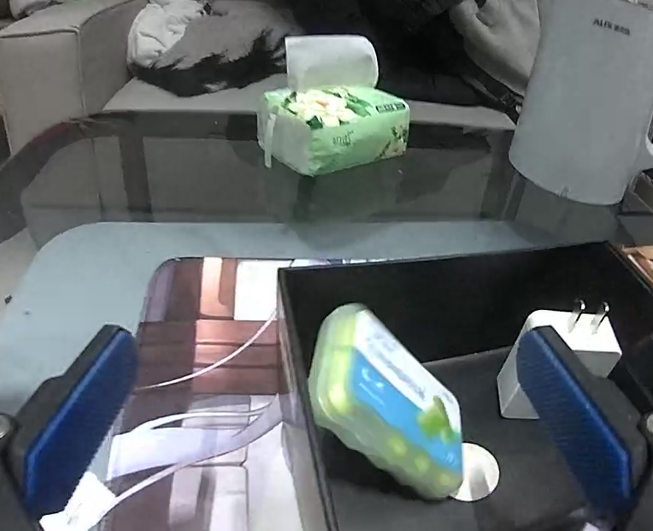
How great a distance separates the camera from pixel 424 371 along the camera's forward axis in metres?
0.18

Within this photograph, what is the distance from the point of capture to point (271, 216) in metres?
0.34

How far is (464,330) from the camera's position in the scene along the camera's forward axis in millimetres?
220

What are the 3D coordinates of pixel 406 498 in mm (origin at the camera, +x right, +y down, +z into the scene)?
(33, 99, 171)

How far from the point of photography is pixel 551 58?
0.37 metres

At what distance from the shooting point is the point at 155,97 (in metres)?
0.77

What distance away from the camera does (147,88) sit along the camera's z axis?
80.8cm

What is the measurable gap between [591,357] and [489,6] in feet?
2.76

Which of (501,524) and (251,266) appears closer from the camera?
(501,524)

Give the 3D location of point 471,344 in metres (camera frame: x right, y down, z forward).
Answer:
(0.076, 0.043, 0.229)

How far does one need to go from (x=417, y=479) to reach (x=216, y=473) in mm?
84

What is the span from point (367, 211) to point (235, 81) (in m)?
0.63

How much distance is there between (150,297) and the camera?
0.26 meters

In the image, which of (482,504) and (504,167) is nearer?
(482,504)

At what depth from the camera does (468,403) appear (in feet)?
0.70

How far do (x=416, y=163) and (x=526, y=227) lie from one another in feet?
0.45

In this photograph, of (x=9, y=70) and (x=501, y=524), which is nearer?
(x=501, y=524)
